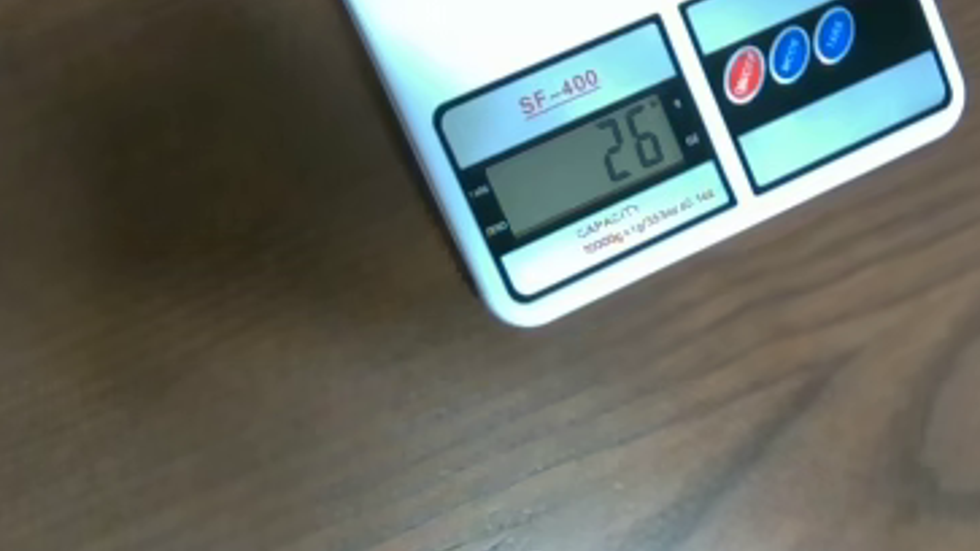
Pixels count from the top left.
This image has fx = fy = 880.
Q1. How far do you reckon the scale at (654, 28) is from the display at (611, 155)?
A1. The distance of the scale at (654, 28) from the display at (611, 155) is about 3.6 centimeters.

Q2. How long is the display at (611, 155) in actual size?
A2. Based on the photo, the length of the display at (611, 155) is estimated at 5.1 centimeters.

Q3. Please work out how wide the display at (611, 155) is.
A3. The display at (611, 155) has a width of 1.9 centimeters.

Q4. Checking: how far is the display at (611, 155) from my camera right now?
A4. The distance between the lens and the display at (611, 155) is 23.2 centimeters.

